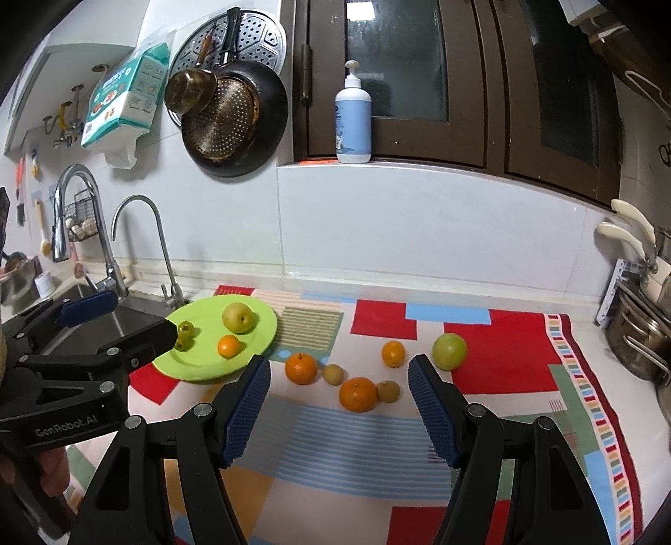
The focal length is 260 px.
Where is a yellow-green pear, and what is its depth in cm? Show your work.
Position in the image: (238, 317)
Opposite edges: (226, 306), (251, 331)
Size in the image = sqrt((251 - 226)**2 + (331 - 306)**2) = 35 px
Physical size ~ 5.4 cm
Depth = focal length * physical size / size in the image = 260 * 5.4 / 35 = 40.1 cm
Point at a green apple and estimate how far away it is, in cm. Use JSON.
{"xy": [449, 351], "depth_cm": 30.4}
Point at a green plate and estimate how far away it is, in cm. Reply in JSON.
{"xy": [259, 331], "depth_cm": 38.0}
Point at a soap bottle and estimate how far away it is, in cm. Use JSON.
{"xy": [353, 122], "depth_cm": 35.0}
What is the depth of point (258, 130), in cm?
33.8
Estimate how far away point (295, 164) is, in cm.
40.7
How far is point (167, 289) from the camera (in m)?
0.534
